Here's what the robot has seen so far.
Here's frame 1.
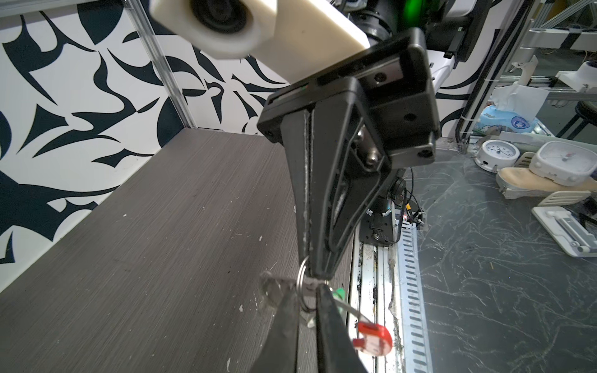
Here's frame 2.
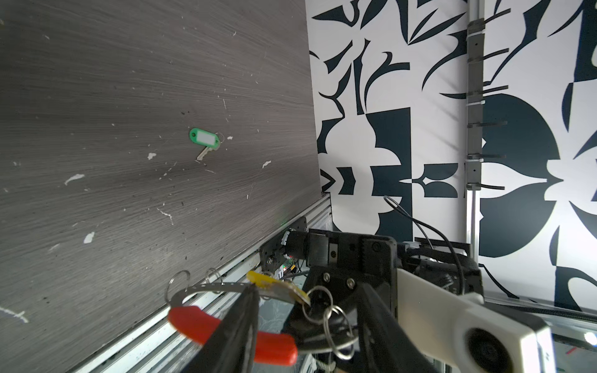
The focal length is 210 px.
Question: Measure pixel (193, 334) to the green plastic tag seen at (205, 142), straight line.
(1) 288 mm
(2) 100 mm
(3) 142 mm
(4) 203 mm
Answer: 1

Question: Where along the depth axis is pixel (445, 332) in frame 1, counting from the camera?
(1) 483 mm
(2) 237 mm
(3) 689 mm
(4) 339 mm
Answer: 4

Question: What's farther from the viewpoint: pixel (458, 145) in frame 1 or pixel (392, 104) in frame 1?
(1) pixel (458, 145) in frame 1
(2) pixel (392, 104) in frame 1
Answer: 1

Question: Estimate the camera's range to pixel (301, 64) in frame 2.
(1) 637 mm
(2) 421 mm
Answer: 1

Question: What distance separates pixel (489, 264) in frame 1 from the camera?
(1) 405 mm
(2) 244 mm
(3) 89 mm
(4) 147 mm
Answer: 1

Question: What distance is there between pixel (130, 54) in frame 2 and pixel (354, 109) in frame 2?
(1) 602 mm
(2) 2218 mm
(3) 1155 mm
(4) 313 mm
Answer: 1

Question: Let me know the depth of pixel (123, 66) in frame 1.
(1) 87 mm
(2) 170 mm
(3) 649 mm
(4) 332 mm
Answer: 3

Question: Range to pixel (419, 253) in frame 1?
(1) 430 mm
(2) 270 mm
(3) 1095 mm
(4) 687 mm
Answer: 1

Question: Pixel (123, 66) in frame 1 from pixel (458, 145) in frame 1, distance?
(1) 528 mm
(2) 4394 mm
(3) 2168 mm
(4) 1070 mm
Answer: 4

